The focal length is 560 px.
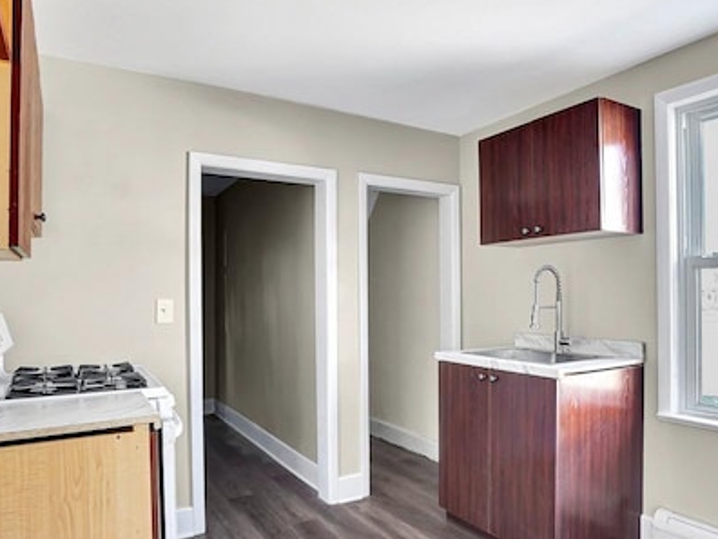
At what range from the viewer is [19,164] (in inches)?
55.8

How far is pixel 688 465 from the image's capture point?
236 cm

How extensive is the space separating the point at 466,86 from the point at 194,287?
5.85 ft

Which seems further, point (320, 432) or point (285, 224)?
point (285, 224)

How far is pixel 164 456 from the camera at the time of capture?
2120 millimetres

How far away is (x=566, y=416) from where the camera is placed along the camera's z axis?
229 cm

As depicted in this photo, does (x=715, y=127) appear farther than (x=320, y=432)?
No

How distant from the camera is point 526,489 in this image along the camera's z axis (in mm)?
2408

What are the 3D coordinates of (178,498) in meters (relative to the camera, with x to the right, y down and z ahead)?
(-0.90, 1.16, 2.88)

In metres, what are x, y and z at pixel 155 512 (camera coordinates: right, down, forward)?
(-0.54, 0.65, 1.53)

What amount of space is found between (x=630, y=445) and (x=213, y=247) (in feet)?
15.0

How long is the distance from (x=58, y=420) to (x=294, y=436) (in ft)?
8.40

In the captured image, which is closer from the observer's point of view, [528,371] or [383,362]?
[528,371]

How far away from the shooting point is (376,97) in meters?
3.16

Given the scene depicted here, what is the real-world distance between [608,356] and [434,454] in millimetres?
1786

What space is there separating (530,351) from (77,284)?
7.84 feet

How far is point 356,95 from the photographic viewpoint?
10.3 feet

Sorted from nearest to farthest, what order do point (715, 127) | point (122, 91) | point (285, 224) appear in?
point (715, 127) → point (122, 91) → point (285, 224)

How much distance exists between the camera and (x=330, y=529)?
291cm

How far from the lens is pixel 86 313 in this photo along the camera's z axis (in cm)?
277

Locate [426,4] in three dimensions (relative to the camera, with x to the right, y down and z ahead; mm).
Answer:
(271, -1018, 2162)

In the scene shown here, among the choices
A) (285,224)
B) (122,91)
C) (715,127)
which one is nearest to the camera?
(715,127)

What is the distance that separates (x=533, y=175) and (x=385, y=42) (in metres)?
0.96
